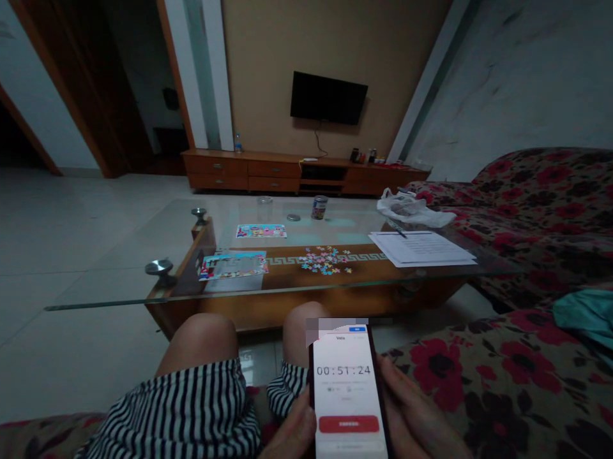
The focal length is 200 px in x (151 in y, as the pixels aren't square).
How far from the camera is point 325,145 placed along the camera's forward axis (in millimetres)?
1972

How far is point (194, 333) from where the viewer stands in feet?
1.082

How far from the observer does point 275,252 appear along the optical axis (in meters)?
0.580

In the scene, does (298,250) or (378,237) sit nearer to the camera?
(298,250)

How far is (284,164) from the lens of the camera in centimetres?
173.9

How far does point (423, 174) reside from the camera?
2125 mm

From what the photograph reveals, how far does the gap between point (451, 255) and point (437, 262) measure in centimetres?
7.7

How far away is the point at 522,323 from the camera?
18.90 inches

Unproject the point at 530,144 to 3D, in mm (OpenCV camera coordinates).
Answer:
(1665, -842, 1396)

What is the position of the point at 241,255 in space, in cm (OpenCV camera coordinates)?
(-17.5, 9.2, 55.2)

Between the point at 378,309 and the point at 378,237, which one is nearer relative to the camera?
the point at 378,237

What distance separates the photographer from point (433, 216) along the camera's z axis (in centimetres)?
81.7

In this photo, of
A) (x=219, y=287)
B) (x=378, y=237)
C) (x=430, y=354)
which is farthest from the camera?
(x=219, y=287)

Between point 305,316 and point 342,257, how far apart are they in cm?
26.6

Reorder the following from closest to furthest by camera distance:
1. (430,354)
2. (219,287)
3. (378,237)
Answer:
(430,354), (378,237), (219,287)

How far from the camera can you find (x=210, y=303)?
2.296 ft

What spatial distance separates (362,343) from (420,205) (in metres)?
0.782

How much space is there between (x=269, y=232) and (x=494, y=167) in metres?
1.678

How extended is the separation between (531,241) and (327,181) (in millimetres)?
1558

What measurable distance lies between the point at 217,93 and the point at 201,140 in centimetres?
49.0

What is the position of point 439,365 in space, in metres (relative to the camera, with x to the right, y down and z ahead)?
(0.268, 0.363, 0.397)

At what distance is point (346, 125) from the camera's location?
1939mm

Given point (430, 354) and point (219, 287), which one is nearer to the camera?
point (430, 354)
